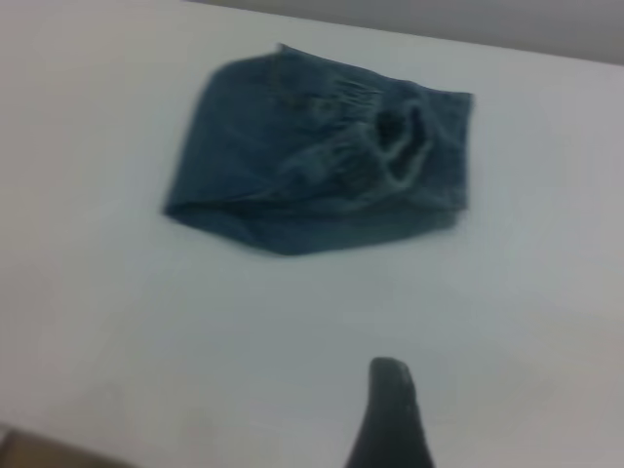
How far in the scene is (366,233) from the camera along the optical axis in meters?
0.579

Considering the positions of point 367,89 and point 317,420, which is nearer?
point 317,420

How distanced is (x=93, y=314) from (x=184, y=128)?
24.7 centimetres

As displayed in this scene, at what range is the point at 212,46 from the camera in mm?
770

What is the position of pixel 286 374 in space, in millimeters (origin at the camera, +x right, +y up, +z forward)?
(-18, -114, 500)

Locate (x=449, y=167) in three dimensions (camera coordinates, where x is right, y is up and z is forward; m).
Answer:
(0.147, 0.075, 0.613)

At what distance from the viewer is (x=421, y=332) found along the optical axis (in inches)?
20.39

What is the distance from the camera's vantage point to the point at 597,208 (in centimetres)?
59.1

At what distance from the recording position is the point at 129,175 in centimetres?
64.3

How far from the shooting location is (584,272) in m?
0.548

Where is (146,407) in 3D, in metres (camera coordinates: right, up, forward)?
(-0.131, -0.137, 0.488)

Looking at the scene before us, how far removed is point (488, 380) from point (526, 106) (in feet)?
1.123

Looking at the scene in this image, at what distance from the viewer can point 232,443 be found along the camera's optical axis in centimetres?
46.8

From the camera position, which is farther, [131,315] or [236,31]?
[236,31]

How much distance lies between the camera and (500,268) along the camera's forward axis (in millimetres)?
554

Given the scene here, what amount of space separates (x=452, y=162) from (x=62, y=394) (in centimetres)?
42.8

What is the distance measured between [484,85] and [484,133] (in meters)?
0.081

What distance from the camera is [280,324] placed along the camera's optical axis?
529 millimetres

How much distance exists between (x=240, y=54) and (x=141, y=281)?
1.134 feet

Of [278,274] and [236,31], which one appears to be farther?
[236,31]

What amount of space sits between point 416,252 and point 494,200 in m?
0.104
